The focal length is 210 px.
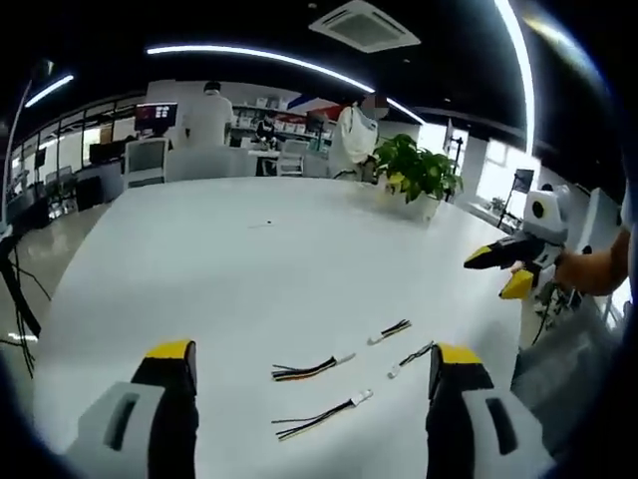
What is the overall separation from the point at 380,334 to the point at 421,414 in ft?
0.391

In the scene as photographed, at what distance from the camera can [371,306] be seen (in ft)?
0.961

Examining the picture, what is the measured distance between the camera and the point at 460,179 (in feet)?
2.177

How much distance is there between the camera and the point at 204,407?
0.414 feet

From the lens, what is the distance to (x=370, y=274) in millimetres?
369

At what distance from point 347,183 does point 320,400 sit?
4.021 feet

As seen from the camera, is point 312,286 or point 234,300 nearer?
point 234,300

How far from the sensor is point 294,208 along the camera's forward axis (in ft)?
2.085

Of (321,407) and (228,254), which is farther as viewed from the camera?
(228,254)

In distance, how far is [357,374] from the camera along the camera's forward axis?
19.1cm

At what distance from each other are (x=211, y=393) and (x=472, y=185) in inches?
231.62

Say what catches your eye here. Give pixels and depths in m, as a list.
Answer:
- potted plant [416,172]: 0.667 m
- white table [249,248]: 0.382 m

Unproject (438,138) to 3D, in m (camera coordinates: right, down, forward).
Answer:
(3.276, -2.965, 4.455)

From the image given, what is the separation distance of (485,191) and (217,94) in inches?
225.10

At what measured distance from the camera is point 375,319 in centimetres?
27.0

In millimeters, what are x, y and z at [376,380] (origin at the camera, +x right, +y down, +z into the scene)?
(62, 140, 185)

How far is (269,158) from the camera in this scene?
298.4 cm

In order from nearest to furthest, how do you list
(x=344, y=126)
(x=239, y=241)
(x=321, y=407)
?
1. (x=321, y=407)
2. (x=239, y=241)
3. (x=344, y=126)
